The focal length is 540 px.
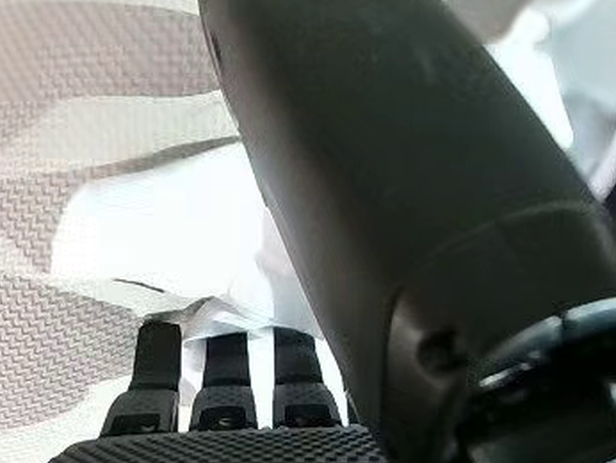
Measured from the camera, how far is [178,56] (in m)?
0.170

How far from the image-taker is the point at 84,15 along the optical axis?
0.168 m

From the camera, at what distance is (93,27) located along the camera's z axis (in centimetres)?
16.9

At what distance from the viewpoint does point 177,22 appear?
167mm

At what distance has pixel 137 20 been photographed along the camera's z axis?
0.168 meters

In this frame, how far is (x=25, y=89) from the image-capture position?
176mm

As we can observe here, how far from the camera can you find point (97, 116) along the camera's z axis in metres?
0.177

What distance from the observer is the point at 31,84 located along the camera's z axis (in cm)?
17.5

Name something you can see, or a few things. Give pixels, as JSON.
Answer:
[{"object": "white cloth", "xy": [161, 219]}]
